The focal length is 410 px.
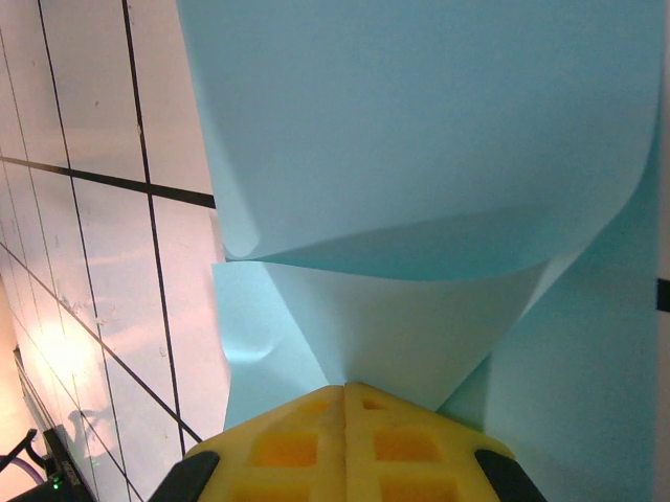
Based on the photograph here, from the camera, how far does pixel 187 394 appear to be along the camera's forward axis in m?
0.17

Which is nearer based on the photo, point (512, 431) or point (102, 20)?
point (512, 431)

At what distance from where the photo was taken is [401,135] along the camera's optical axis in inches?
2.80

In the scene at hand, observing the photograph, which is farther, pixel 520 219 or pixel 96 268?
pixel 96 268

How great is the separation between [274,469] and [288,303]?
0.05 meters

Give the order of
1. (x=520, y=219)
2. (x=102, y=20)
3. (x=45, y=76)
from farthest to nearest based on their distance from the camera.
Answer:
(x=45, y=76) > (x=102, y=20) > (x=520, y=219)

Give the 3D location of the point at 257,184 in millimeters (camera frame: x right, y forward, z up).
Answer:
(-19, 103, 18)

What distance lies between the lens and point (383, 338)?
0.08 meters

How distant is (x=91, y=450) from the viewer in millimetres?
344

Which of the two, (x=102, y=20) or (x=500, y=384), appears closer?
(x=500, y=384)

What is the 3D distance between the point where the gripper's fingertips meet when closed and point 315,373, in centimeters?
1.2

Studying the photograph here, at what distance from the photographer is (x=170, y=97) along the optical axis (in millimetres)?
125

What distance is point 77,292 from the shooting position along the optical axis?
26.0cm

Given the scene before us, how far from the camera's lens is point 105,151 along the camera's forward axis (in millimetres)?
173

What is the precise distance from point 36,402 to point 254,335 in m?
0.60

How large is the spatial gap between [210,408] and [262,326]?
0.199 ft

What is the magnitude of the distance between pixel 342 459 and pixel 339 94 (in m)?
0.06

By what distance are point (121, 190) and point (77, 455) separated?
0.36 m

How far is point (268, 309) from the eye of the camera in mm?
109

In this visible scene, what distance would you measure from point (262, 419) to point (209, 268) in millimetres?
67

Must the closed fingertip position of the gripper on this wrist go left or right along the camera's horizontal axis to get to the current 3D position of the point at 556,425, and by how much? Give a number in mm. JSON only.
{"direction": "right", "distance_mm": 32}

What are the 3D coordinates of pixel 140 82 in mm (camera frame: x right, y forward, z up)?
(-65, 137, 58)

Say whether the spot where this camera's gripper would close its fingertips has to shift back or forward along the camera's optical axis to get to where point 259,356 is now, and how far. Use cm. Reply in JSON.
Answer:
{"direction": "forward", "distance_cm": 2.3}

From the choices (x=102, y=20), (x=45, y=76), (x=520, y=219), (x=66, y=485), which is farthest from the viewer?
(x=66, y=485)

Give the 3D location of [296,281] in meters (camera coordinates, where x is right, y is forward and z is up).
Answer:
(-0.009, 0.100, -0.006)

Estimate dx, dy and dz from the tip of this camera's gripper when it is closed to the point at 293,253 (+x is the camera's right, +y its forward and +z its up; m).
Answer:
(-0.012, 0.006, 0.035)

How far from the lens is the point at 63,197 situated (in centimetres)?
23.6
